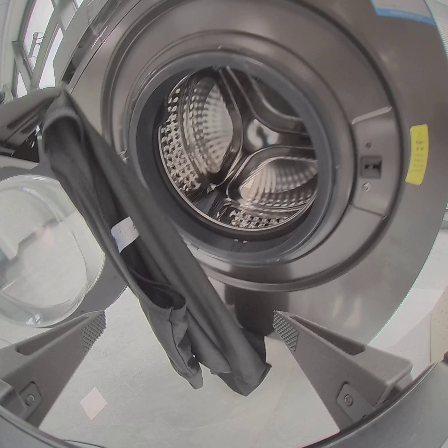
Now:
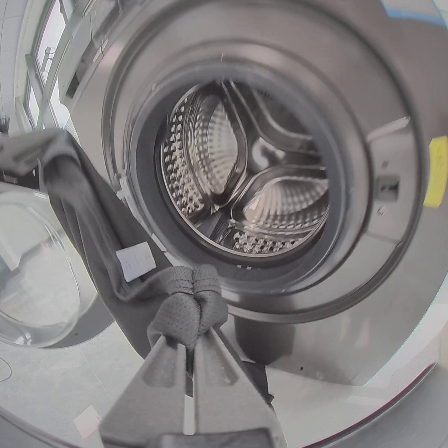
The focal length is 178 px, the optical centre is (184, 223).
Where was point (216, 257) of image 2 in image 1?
[214, 232]
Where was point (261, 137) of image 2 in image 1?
[255, 119]
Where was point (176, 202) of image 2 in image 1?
[174, 181]
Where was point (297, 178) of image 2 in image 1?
[291, 158]
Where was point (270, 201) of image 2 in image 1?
[265, 180]
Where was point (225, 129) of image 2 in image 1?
[219, 110]
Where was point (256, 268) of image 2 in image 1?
[252, 241]
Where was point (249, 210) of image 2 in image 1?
[245, 188]
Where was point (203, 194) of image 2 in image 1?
[199, 174]
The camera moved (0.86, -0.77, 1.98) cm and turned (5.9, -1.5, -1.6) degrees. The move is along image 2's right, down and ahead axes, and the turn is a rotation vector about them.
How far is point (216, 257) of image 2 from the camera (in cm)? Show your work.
Match in image 1: (214, 232)
Lens distortion: small
Corrected for the turn = (214, 232) rotated by (-5.9, 1.5, 1.6) degrees = (219, 252)
Parallax in y = 252 - 257 = -5 px, too small to triangulate
Estimated depth ≈ 35.8 cm
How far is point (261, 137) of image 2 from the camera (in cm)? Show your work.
Match in image 1: (255, 119)
Lens distortion: too large to triangulate
Estimated depth ≈ 39.9 cm
